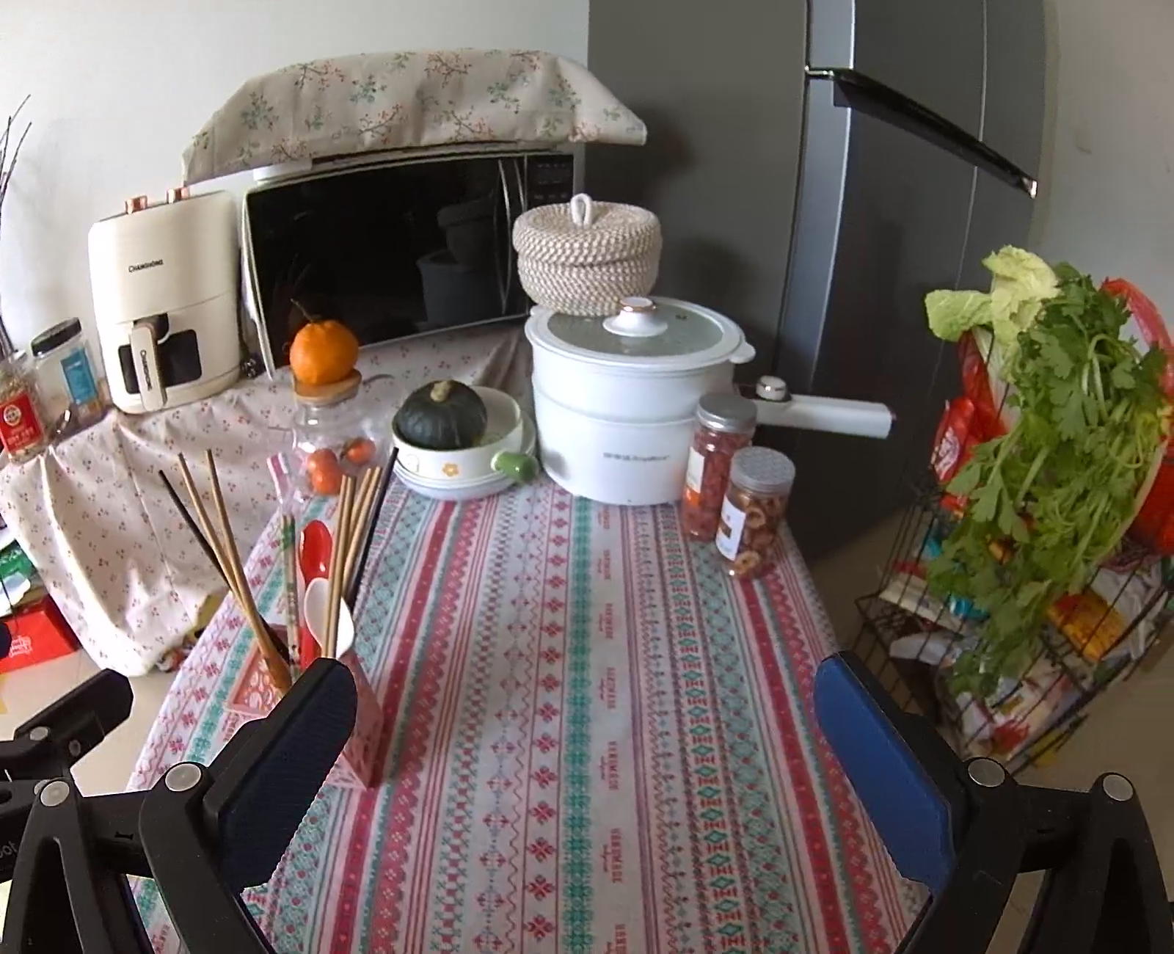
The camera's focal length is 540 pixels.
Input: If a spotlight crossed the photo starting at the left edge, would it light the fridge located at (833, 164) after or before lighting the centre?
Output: after
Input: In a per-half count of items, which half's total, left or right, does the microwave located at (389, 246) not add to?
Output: right
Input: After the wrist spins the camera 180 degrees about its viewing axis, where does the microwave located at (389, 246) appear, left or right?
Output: right
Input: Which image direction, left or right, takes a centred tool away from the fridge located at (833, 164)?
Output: left
